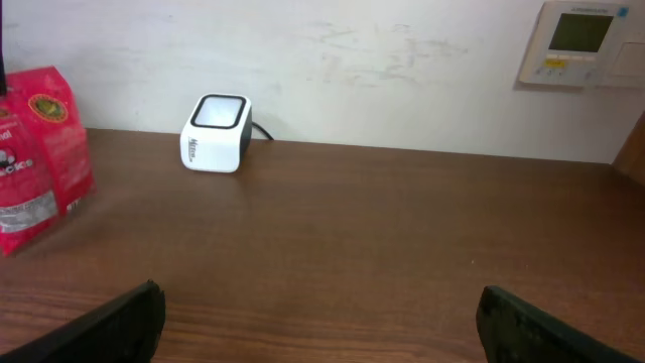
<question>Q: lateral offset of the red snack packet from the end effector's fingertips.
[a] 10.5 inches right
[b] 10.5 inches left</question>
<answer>b</answer>
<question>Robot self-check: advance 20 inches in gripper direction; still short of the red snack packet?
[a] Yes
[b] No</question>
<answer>b</answer>
